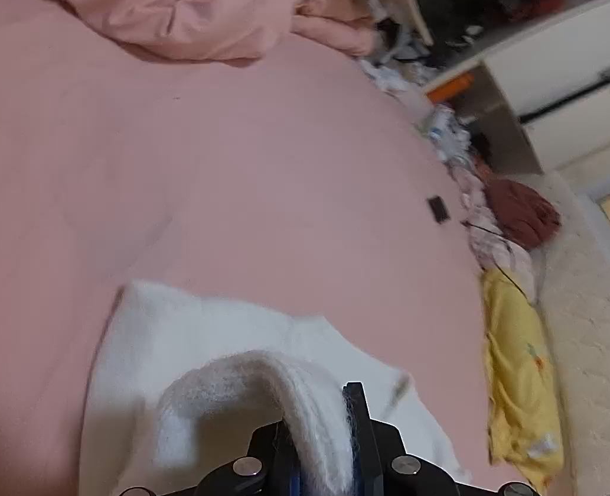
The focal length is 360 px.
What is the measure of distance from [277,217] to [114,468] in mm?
291

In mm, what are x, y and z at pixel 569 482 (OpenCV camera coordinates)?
(750, 629, 661)

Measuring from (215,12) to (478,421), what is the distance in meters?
0.756

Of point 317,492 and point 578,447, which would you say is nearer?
point 317,492

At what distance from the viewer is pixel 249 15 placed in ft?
1.258

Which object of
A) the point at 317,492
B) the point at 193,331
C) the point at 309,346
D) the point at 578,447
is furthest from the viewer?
the point at 578,447

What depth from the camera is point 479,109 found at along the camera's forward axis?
146.0cm

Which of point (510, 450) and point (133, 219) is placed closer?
point (133, 219)

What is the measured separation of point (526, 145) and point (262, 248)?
5.347 feet

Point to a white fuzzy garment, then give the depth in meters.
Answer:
[205, 337], 0.241 meters

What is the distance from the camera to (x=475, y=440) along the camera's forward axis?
0.524 metres

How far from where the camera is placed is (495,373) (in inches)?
28.29

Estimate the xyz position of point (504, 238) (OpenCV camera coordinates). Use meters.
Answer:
(0.690, -0.052, 1.135)

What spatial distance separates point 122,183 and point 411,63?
4.497ft

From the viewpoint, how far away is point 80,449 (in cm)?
14.9

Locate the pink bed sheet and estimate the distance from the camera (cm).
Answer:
(28, 166), 19.8 cm

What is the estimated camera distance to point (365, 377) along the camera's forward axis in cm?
36.5

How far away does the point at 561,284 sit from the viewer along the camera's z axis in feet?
3.567

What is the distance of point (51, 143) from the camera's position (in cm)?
22.0
